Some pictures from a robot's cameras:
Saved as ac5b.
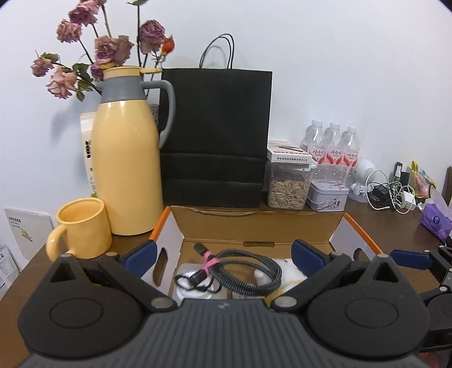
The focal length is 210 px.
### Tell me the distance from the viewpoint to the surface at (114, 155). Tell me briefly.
Depth: 318 mm.

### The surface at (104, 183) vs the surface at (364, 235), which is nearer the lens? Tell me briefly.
That's the surface at (364, 235).

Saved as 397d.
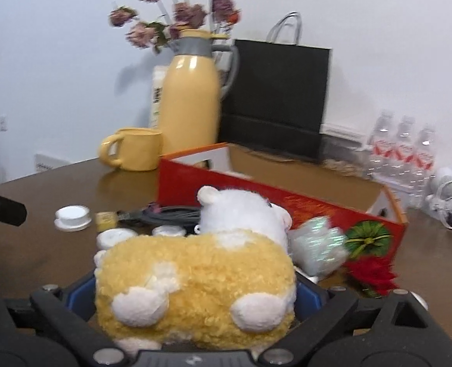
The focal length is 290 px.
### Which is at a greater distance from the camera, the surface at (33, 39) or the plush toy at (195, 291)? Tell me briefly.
The surface at (33, 39) is more distant.

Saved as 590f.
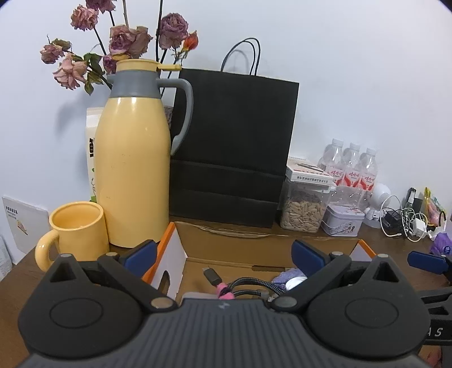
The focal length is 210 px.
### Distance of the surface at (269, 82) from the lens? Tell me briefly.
The depth is 382 mm.

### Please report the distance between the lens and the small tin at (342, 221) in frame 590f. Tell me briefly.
The camera is 454 mm from the small tin at (342, 221) in frame 590f.

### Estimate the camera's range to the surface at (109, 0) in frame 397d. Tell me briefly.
I'd say 886 mm.

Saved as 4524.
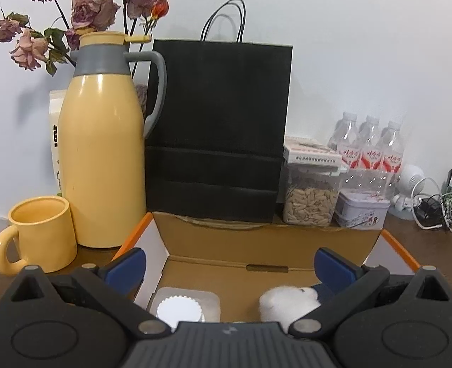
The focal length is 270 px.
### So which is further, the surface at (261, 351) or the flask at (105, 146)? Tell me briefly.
The flask at (105, 146) is further.

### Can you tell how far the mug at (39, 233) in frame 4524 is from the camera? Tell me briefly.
I'd estimate 267 mm.

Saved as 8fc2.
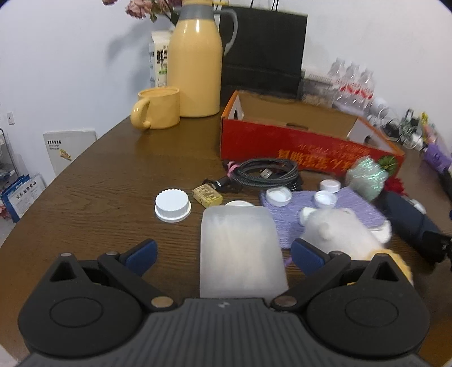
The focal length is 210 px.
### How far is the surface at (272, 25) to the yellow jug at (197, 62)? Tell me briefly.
Roughly 268 mm.

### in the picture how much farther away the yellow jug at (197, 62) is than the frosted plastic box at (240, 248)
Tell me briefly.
264 mm.

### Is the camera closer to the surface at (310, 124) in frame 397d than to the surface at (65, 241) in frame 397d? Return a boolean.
false

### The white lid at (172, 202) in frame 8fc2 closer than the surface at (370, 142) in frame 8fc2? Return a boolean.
true

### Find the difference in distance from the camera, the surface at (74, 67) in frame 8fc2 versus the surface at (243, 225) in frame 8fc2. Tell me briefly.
465 mm.

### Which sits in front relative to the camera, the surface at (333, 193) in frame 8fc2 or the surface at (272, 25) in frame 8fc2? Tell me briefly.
The surface at (333, 193) in frame 8fc2 sits closer.

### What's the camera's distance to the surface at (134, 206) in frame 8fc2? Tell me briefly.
It's about 235 mm away.

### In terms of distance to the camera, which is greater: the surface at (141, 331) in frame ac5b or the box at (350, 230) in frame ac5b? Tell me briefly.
The box at (350, 230) in frame ac5b, it's more distant.

